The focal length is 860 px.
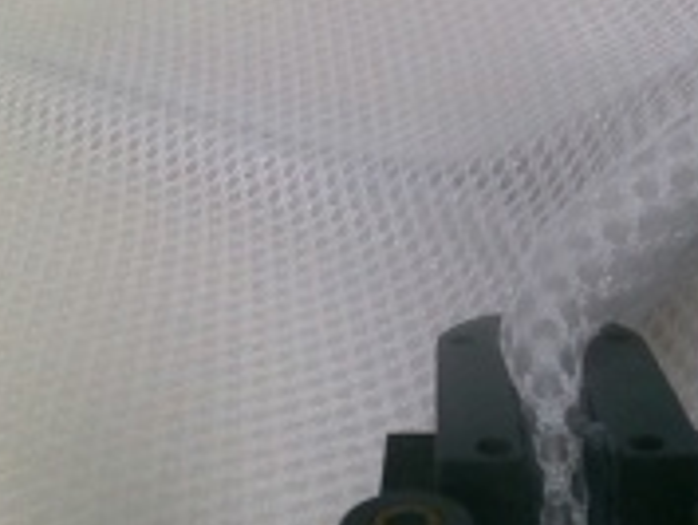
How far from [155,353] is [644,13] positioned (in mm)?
124

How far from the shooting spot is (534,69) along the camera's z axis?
18.5cm

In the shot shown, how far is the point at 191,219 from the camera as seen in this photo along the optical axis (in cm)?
17.7

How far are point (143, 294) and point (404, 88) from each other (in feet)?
0.230

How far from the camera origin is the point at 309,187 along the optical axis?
176mm

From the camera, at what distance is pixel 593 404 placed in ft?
0.268

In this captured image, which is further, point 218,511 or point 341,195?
point 341,195

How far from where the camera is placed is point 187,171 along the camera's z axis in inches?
7.22

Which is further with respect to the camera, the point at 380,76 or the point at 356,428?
the point at 380,76

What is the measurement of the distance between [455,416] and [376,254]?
0.272 ft

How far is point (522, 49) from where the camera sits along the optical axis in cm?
18.9

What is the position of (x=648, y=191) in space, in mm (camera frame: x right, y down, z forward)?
(36, -9, 101)

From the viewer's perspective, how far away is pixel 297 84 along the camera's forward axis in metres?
0.195

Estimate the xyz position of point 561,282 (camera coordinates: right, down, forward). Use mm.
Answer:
(26, 2, 101)

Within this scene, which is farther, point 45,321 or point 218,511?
point 45,321

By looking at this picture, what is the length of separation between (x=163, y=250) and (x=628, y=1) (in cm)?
11.3

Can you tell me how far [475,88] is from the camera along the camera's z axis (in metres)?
0.185

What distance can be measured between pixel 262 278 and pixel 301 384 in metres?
0.029

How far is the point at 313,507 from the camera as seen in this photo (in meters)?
0.123

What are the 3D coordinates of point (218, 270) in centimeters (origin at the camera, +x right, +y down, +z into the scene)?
(-2.4, 0.2, 16.9)
